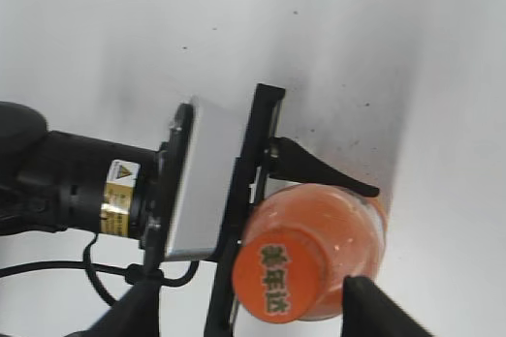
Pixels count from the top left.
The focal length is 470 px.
Question: open gripper how much for the orange cap (centimetres)? Answer in JSON.
Answer: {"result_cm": 3.6}

Question: Please give distance of the orange bottle at pixel 313,235 from the orange cap at pixel 278,270. In centimetres, please. Answer in JSON.
Answer: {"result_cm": 2.2}

